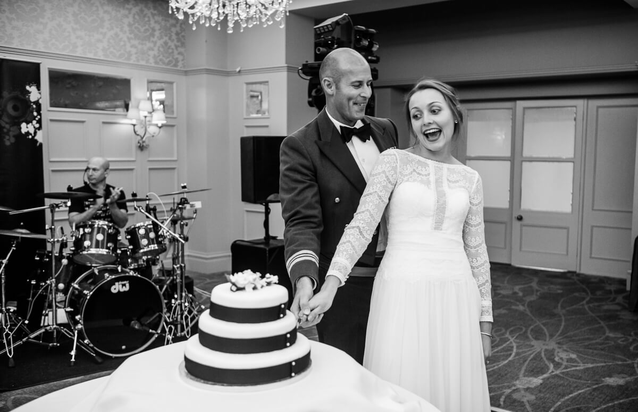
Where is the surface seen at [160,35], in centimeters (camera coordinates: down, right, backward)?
(-194, -180, -702)

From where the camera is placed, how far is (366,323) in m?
2.23

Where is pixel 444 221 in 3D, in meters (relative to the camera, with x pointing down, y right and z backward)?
(0.05, 0.40, -1.98)

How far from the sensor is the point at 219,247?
7.37m

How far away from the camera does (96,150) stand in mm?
6535

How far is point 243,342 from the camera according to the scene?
1429 millimetres

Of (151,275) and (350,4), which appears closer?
(151,275)

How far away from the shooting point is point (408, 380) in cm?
190

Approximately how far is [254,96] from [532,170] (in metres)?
3.49

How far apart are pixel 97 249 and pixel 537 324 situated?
359 cm

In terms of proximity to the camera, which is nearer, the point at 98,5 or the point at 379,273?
the point at 379,273

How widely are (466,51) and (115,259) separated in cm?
486

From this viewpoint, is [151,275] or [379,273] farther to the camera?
[151,275]

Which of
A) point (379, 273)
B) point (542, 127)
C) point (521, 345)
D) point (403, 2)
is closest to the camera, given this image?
point (379, 273)

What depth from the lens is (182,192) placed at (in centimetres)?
470

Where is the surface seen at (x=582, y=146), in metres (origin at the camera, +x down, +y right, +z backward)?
(-0.69, 3.07, -7.17)

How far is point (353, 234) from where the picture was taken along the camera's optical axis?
1.91m

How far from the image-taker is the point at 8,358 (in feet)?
14.3

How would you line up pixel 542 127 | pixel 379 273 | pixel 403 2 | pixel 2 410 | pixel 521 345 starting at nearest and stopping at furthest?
1. pixel 379 273
2. pixel 2 410
3. pixel 521 345
4. pixel 403 2
5. pixel 542 127

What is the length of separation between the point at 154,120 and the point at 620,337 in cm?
498

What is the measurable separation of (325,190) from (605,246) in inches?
234

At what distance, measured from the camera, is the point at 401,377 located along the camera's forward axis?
1.91 meters

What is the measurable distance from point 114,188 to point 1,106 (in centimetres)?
154
